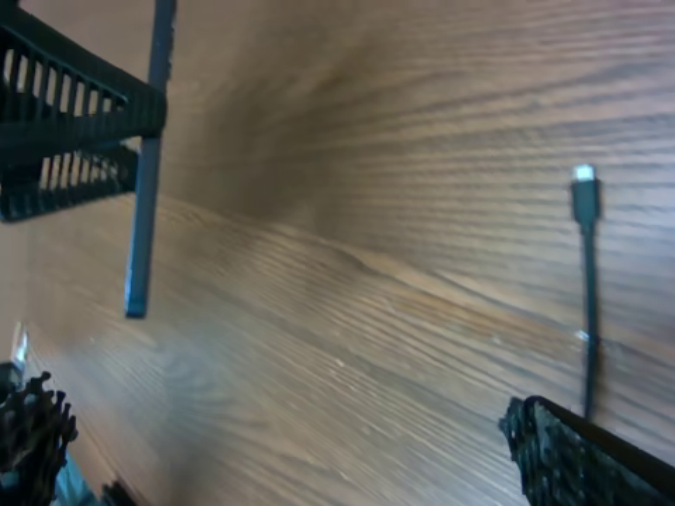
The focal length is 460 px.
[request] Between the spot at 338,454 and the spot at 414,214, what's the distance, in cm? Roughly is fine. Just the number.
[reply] 18
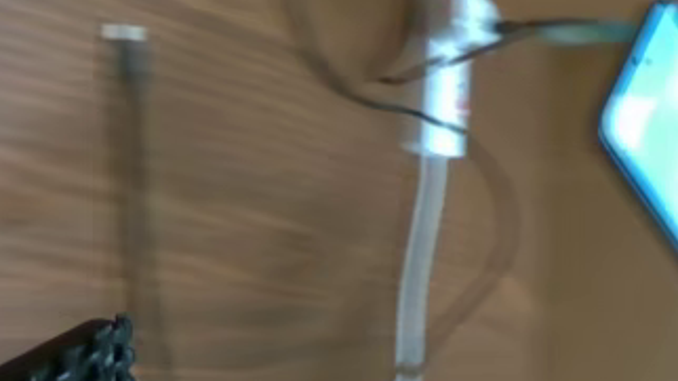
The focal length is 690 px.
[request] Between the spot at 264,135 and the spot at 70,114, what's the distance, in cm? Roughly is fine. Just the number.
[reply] 13
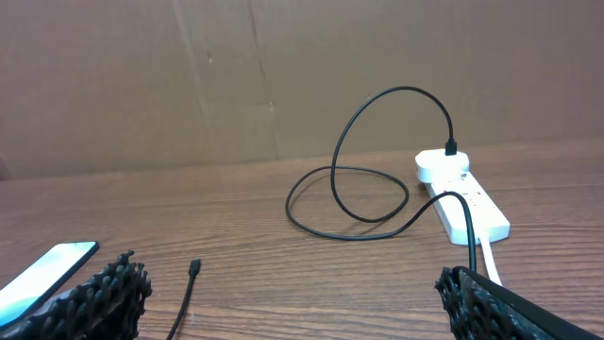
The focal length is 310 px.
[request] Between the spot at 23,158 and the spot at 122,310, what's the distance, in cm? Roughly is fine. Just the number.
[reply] 97
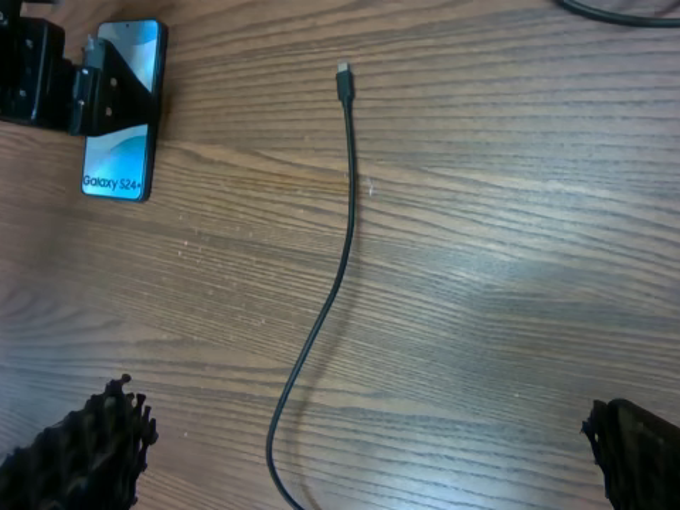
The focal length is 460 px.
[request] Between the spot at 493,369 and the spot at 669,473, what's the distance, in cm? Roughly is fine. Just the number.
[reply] 24
